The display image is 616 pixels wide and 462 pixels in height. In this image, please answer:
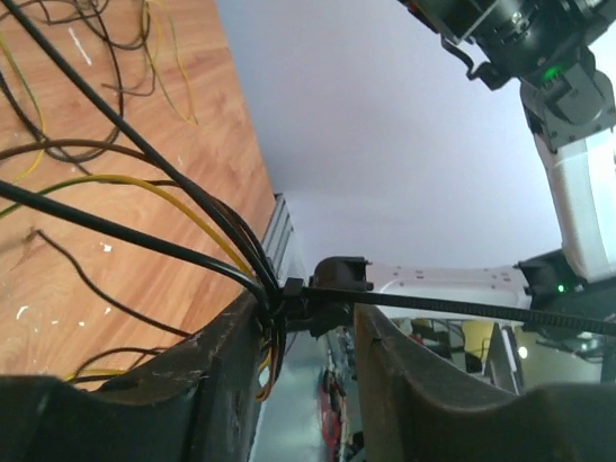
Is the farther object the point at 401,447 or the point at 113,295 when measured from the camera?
the point at 113,295

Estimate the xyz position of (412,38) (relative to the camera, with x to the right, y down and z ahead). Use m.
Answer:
(0.165, -0.302, 0.701)

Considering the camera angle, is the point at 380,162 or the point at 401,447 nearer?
the point at 401,447

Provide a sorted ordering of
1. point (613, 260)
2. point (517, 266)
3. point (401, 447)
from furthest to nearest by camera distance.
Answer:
point (517, 266)
point (613, 260)
point (401, 447)

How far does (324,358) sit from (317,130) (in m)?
0.501

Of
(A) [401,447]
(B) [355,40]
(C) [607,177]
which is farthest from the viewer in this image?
(B) [355,40]

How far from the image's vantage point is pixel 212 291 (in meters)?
0.458

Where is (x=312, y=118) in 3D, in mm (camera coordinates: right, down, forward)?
(8, -195, 776)

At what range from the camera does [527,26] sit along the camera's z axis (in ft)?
1.176

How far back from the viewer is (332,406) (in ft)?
3.032

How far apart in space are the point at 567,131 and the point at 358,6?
418mm

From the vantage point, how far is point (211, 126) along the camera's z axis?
54.0 centimetres

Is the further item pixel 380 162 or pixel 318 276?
pixel 380 162

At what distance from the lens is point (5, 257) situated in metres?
0.222

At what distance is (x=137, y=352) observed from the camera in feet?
1.032

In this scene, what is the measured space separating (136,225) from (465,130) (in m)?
0.603

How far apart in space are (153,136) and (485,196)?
62.5 centimetres

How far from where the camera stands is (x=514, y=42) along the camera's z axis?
36.7 centimetres

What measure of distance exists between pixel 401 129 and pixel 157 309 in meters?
0.559

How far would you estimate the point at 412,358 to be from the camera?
0.089 m

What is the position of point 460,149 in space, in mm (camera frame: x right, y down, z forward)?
(266, -142, 774)

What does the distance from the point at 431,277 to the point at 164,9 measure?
0.422 m

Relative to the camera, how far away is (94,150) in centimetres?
30.9
